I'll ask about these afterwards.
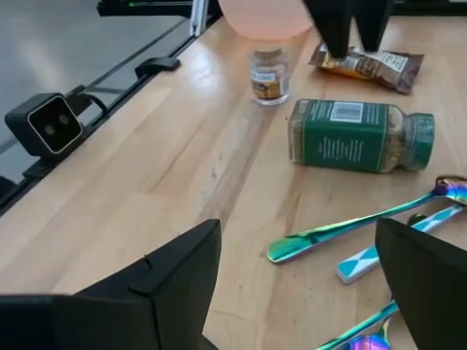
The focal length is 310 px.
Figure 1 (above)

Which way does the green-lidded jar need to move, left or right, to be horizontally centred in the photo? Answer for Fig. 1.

Left.

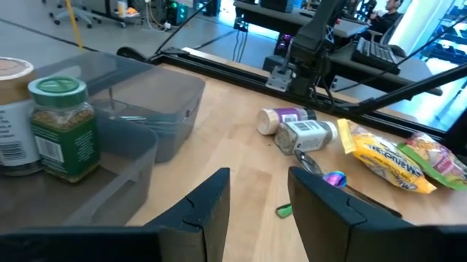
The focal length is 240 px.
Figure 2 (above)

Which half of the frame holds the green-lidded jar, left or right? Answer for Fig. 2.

Left.

